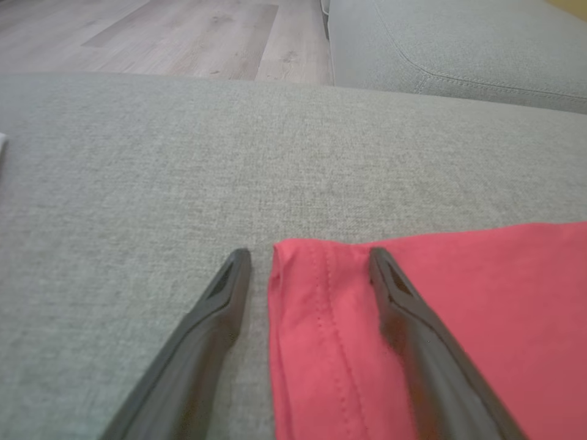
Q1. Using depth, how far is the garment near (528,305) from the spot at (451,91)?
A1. roughly 36.6 cm

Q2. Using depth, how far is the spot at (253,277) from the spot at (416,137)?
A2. roughly 12.6 cm

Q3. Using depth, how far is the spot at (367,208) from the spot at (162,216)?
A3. roughly 8.0 cm

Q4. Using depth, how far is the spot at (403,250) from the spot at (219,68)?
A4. roughly 122.3 cm

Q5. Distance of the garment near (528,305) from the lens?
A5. roughly 8.9 cm

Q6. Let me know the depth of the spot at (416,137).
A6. roughly 16.7 cm

